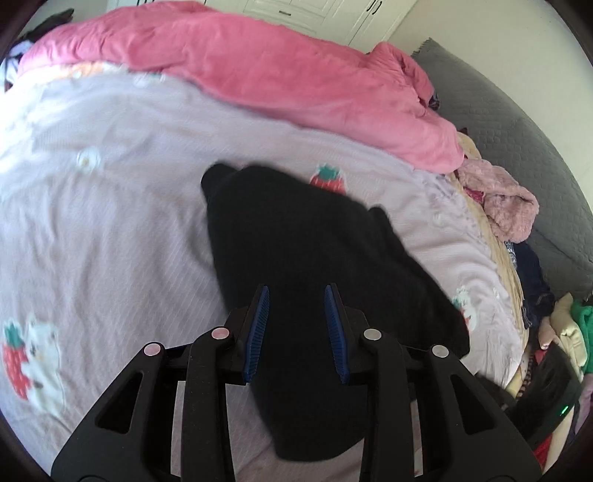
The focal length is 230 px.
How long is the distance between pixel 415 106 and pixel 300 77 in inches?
23.14

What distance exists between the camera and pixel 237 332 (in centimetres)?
7.8

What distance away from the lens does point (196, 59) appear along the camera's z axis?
0.957 ft

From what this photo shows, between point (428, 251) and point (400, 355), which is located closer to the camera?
point (400, 355)

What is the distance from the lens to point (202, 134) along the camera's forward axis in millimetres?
253

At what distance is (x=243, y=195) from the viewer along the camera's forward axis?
20.0cm

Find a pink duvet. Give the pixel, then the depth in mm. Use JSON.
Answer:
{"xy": [278, 74], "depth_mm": 301}

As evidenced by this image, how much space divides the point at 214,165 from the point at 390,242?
0.217 m

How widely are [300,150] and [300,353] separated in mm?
264

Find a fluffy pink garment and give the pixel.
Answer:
(508,207)

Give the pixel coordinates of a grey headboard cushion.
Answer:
[519,148]

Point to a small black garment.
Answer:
(315,241)

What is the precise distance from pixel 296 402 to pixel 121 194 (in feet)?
0.790

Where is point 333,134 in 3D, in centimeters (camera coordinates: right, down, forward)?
(6.6, -17.9, 36.9)

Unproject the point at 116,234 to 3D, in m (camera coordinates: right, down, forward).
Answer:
(-0.163, -0.002, 0.160)

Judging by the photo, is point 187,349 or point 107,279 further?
point 107,279

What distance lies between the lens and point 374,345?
6.7 cm

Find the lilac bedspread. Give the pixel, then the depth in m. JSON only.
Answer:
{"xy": [111, 241], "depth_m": 0.155}

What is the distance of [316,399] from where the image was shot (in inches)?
5.26

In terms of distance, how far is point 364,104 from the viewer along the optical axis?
33.2 cm

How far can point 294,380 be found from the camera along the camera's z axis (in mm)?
139

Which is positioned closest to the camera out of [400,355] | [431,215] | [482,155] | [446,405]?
[446,405]
